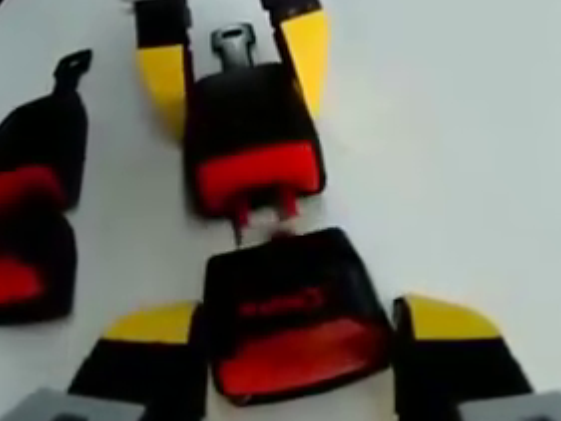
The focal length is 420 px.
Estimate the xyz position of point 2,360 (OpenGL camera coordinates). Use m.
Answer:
(-0.107, -0.066, -0.135)

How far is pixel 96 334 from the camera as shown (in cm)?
14.2

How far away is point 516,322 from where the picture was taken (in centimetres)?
12.5

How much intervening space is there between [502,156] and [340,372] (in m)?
0.12

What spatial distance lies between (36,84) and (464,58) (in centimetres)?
28.5

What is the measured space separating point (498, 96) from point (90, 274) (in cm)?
20.9

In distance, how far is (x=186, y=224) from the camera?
169 millimetres

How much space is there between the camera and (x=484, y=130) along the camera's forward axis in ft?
0.59

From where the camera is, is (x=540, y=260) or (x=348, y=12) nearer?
(x=540, y=260)

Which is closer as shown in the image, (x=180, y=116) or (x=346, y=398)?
(x=346, y=398)

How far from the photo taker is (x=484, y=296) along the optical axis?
0.438ft

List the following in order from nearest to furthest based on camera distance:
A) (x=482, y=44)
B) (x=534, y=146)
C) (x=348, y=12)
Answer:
(x=534, y=146) → (x=482, y=44) → (x=348, y=12)

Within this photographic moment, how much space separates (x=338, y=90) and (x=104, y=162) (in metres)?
0.12

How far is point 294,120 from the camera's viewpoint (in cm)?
15.4

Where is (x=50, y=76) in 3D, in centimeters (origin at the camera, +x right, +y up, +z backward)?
(-16.7, 8.9, -26.1)

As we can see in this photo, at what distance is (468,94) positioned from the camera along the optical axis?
19.7 cm

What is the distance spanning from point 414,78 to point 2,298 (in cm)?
21.6

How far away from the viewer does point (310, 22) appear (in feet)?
0.55

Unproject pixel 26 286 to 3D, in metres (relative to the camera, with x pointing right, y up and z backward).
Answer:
(-0.088, -0.031, -0.128)

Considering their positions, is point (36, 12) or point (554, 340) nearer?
point (554, 340)

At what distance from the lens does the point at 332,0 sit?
0.28 metres

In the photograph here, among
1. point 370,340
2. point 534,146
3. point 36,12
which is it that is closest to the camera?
point 370,340

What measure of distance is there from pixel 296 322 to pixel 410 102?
134 mm
